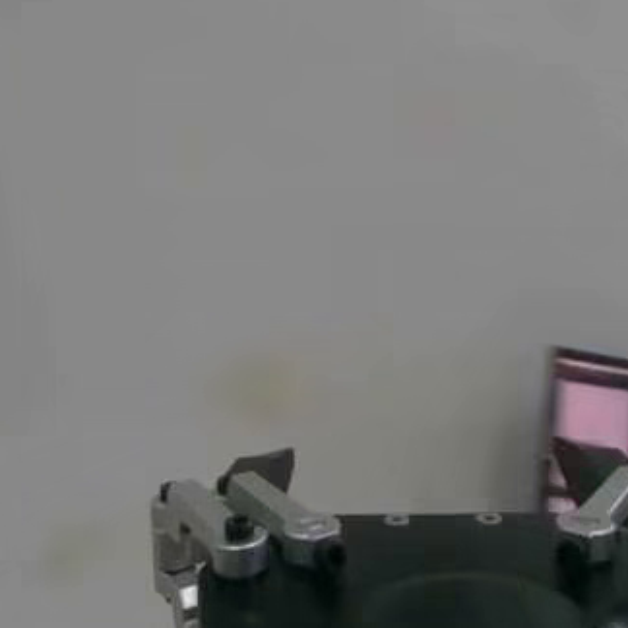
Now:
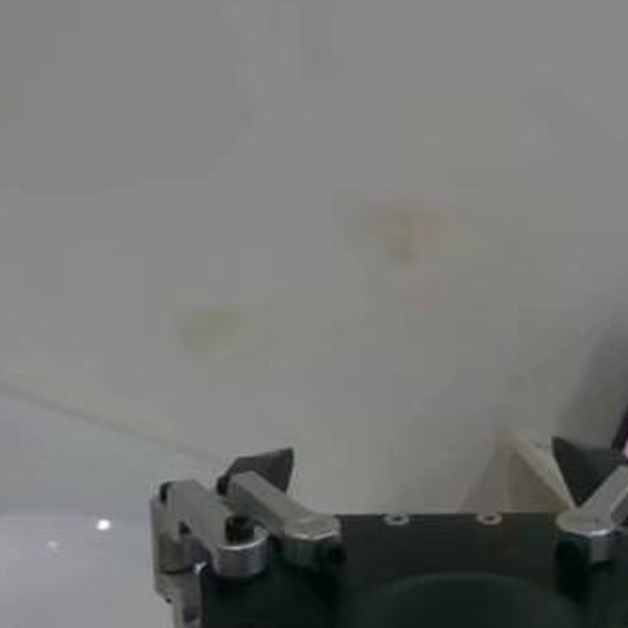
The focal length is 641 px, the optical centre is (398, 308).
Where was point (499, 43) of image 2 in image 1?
[314, 176]
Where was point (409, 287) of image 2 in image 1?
[289, 440]
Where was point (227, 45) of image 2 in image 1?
[31, 249]
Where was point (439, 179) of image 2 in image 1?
[289, 322]
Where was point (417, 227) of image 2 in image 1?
[280, 377]
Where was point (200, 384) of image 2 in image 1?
[84, 614]
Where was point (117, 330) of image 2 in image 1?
out of view
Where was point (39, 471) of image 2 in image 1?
out of view
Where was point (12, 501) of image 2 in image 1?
out of view
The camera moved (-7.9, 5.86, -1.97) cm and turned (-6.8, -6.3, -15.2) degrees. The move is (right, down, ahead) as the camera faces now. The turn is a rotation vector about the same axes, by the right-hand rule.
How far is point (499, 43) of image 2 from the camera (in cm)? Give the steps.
Match in image 1: (314, 176)
Lens distortion: small
Corrected for the turn = (314, 176) rotated by (6.8, 6.3, 15.2) degrees = (431, 87)
Parallax in x = 431 - 499 = -68 px
Pixels from centre = 431 - 398 = 33 px
Depth = (focal length · move right - pixels from centre · move ahead) / parallax = (641 · (-7.9) - 33 · (-1.97)) / (-68) = (-5063.9 - (-65.01)) / (-68) = -4998.89 / (-68) = 73.5 cm
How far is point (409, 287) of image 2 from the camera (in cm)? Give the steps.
Match in image 1: (289, 440)
Lens distortion: small
Corrected for the turn = (289, 440) rotated by (6.8, 6.3, 15.2) degrees = (341, 339)
Parallax in x = 341 - 409 = -68 px
Pixels from centre = 341 - 398 = -57 px
Depth = (focal length · move right - pixels from centre · move ahead) / parallax = (641 · (-7.9) - (-57) · (-1.97)) / (-68) = (-5063.9 - 112.29) / (-68) = -5176.19 / (-68) = 76.1 cm
